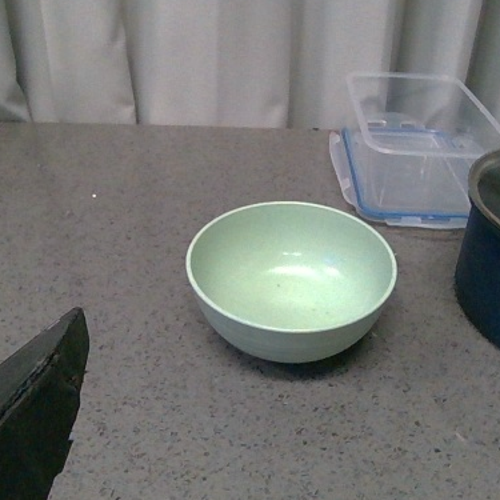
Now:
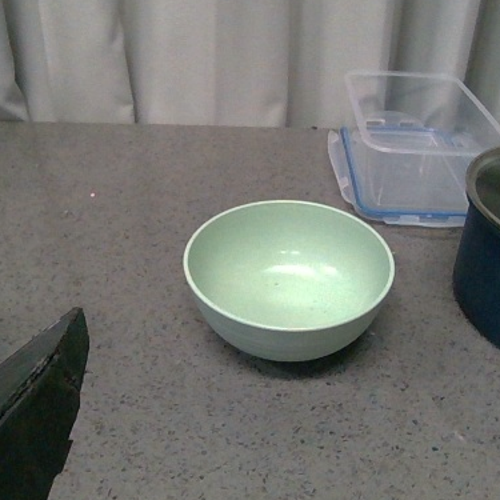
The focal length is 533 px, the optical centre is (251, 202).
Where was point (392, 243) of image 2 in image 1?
[394, 244]
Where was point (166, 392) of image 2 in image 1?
[168, 393]
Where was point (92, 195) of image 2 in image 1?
[94, 196]
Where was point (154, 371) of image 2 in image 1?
[156, 372]
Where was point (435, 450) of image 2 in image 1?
[437, 451]
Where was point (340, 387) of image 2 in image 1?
[342, 388]
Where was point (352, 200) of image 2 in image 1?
[354, 201]
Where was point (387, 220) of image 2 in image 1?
[389, 222]
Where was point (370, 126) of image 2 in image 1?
[371, 127]
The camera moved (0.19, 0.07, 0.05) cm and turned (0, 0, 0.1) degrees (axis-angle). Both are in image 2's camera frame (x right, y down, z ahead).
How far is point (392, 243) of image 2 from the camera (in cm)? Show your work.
In image 1: (394, 244)
Lens distortion: small
Corrected for the turn = (394, 244) rotated by (0, 0, -0.1) degrees = (394, 244)
Disparity in x = 394 − 392 = 2 px, too small to triangulate
Depth by eye ≈ 46.7 cm
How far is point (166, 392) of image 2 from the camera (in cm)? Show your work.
In image 1: (168, 393)
Lens distortion: small
Corrected for the turn = (168, 393) rotated by (0, 0, -0.1) degrees = (168, 393)
Disparity in x = 168 − 166 = 2 px, too small to triangulate
Depth by eye ≈ 32.6 cm
